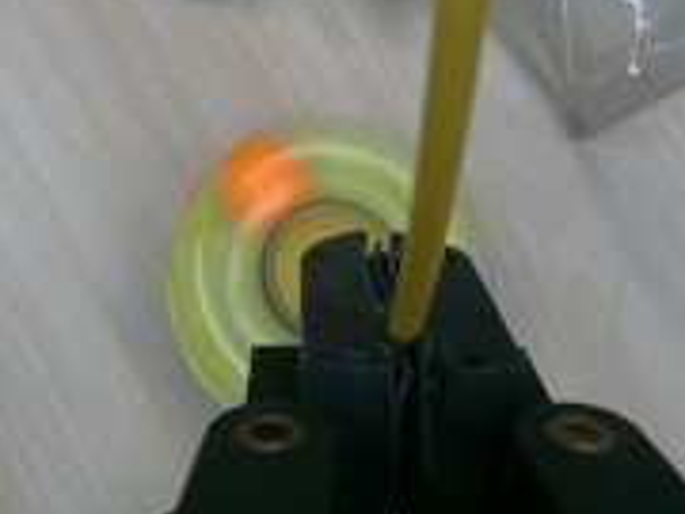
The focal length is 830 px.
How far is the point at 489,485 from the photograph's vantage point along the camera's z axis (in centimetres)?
8.1

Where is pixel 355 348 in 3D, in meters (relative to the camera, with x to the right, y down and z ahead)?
(0.001, 0.009, 0.085)

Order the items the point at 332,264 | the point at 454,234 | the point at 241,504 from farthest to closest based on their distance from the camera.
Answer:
the point at 454,234 → the point at 332,264 → the point at 241,504

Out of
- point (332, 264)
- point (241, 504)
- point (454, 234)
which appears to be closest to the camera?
point (241, 504)

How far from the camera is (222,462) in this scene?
69 millimetres

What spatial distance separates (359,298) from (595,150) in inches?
7.81

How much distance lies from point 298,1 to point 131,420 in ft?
0.48

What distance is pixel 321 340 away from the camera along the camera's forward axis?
0.283 feet

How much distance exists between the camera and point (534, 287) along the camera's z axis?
272mm

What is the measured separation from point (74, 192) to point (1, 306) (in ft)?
0.14

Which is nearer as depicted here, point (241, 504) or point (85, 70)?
point (241, 504)

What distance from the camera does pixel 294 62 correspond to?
26.9cm

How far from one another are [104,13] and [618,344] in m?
0.20

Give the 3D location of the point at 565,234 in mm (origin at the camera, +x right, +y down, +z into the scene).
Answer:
(72, -7, 273)

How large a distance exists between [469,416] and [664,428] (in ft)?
0.72

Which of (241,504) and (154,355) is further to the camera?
(154,355)

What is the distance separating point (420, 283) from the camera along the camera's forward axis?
0.283 feet

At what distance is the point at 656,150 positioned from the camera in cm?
27.5

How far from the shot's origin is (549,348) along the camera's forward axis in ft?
0.89

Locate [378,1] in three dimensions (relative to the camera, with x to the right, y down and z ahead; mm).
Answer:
(12, -83, 271)

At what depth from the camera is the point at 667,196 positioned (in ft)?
0.90
